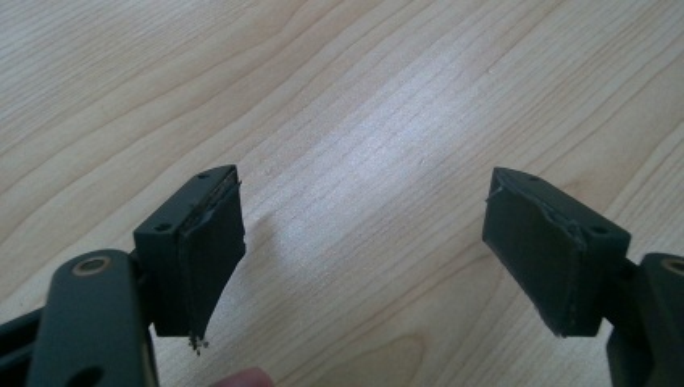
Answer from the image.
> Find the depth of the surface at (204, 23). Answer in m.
0.146 m
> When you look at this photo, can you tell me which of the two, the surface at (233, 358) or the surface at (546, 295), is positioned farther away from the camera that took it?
The surface at (233, 358)
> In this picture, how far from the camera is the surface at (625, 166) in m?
0.131 m
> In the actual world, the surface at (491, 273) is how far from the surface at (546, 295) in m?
0.041 m
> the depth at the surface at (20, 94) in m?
0.135 m
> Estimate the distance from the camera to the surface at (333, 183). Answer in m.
0.127 m
